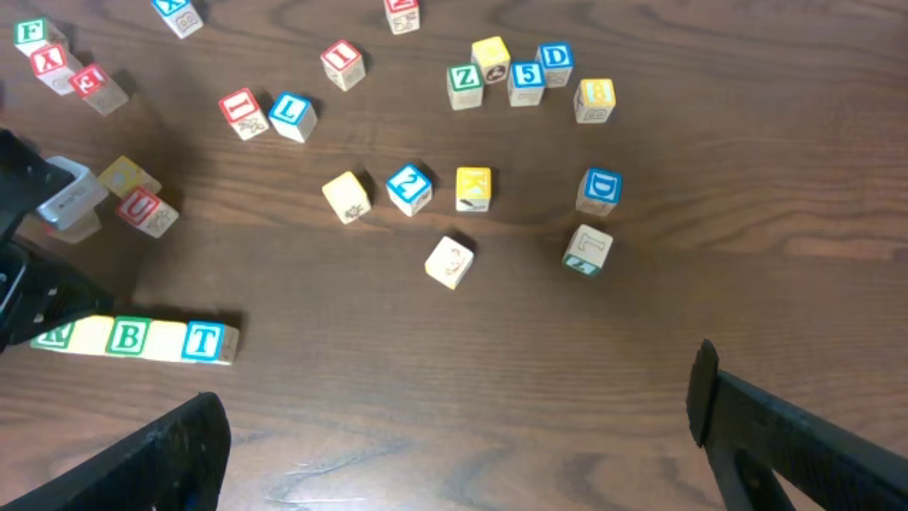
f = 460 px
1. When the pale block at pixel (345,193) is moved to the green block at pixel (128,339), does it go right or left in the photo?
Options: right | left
left
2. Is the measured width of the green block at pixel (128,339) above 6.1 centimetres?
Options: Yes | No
No
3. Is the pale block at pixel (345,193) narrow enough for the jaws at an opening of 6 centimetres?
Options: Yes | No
Yes
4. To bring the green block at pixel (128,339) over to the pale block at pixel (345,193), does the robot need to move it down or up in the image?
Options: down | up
up
